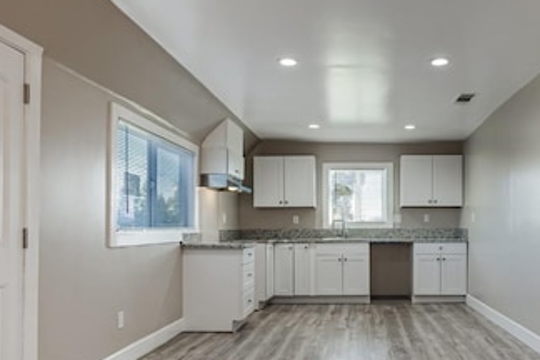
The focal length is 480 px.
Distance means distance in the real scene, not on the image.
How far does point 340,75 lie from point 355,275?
3247 millimetres

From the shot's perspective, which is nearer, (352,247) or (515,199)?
(515,199)

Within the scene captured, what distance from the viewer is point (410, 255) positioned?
6842 millimetres

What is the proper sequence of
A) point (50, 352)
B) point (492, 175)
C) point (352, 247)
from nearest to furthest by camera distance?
point (50, 352) < point (492, 175) < point (352, 247)

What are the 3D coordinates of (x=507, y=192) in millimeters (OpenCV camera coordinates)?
(2429, 121, 4578)

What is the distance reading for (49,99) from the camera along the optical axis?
2942mm

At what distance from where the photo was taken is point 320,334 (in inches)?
179

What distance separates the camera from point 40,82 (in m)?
2.85

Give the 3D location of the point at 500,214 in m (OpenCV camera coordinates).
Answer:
(2.46, 0.36, 4.77)

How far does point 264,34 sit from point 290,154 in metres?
3.94

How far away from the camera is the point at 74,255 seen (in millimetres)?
3090

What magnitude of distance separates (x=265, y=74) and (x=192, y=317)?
2.44 m

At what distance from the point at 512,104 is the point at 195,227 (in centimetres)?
353

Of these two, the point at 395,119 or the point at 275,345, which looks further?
the point at 395,119

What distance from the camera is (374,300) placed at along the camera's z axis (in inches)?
262

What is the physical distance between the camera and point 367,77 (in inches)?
164

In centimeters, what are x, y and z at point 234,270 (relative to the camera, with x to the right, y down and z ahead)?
(-32, 91, 476)

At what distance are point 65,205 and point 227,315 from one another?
7.27ft

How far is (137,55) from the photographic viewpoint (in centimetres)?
358

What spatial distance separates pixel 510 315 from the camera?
4.24 meters

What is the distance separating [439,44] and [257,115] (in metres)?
2.77

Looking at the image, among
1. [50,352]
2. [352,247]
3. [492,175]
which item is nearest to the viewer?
[50,352]
